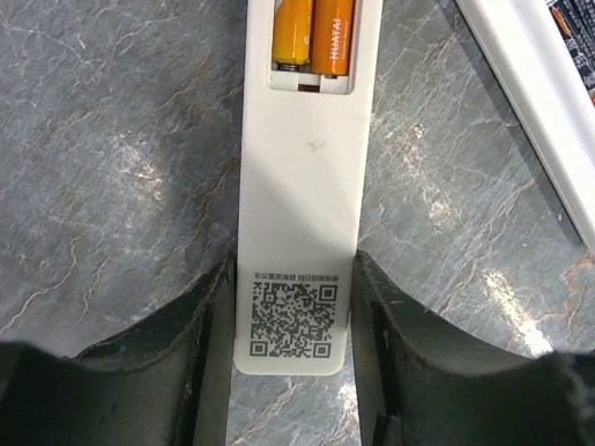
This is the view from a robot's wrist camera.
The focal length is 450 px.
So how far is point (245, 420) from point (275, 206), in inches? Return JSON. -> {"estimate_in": 3.5}
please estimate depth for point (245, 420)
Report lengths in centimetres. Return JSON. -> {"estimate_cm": 17.0}
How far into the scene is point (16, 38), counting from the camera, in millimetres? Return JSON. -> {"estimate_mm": 124}
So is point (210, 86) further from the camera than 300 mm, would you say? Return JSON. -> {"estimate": false}
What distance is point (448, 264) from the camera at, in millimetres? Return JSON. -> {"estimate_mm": 165}
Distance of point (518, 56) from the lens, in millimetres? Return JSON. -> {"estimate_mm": 132}
